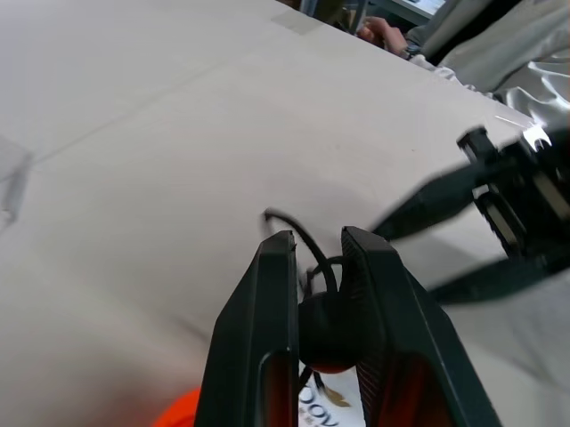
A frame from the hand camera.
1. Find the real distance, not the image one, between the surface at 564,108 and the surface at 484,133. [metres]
Roughly 0.625m
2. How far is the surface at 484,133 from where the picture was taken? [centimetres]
Roughly 16.4cm
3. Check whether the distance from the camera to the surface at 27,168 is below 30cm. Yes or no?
Yes
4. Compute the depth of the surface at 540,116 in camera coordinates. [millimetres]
Roughly 617mm
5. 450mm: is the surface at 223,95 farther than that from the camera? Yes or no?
No
